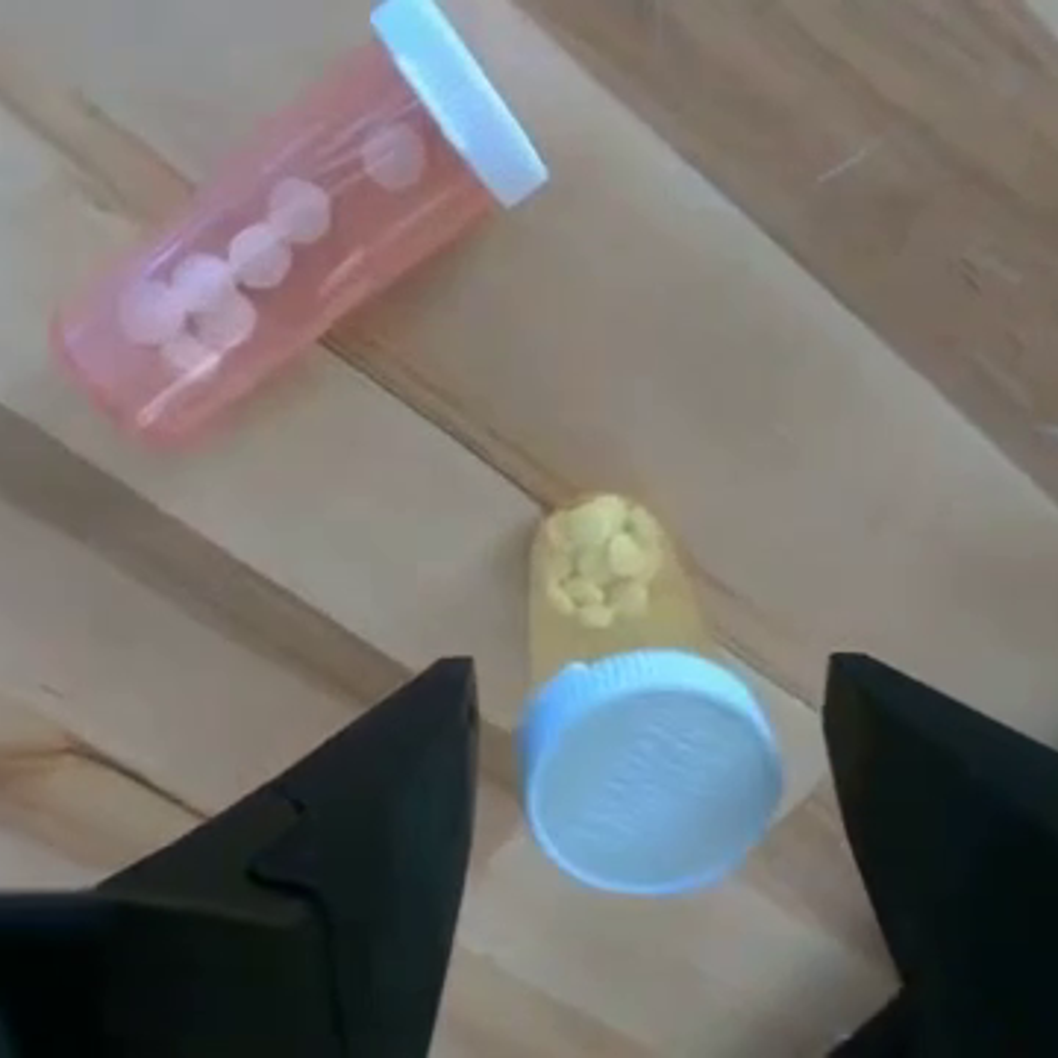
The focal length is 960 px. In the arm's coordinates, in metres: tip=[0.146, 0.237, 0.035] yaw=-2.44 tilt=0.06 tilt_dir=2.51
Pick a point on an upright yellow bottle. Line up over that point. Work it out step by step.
Upright yellow bottle: pixel (627, 700)
Spot straight below the gripper: (669, 693)
Gap right in the image ≈ -0.005 m
Gap up in the image ≈ 0.007 m
Image right, in the arm's axes = (cos(yaw), sin(yaw)) = (cos(-2.44), sin(-2.44)) = (-0.764, -0.645)
Image up, in the arm's axes = (-sin(yaw), cos(yaw)) = (0.645, -0.764)
Move = gap right × image right + gap up × image up = -0.005 × (-0.764, -0.645) + 0.007 × (0.645, -0.764) = (0.008, -0.002) m
Goal = tip + move = (0.146, 0.237) + (0.008, -0.002) = (0.154, 0.235) m
Distance to move = √(0.008² + (-0.002)²) = 0.008 m
Lined up to begin with (within 0.02 m)? 0.008 < 0.02, so yes
